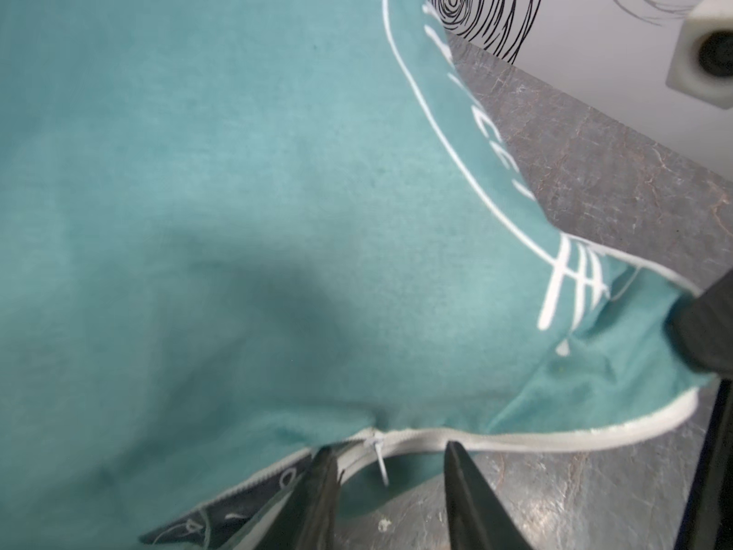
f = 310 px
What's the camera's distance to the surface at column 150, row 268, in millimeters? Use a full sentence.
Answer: The surface at column 150, row 268 appears at a camera distance of 67 millimeters.
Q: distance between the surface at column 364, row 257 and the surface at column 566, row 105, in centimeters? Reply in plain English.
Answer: Straight-line distance, the surface at column 364, row 257 to the surface at column 566, row 105: 44.2 centimeters.
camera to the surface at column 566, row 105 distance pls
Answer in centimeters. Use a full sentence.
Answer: The surface at column 566, row 105 has a depth from the camera of 37.2 centimeters.
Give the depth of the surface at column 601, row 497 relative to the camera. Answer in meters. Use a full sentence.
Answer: The distance between the lens and the surface at column 601, row 497 is 0.154 meters.
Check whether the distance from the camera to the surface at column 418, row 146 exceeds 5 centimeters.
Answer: yes
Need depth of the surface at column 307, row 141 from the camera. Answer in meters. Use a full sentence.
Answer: From the viewpoint of this photo, the surface at column 307, row 141 is 0.065 meters away.
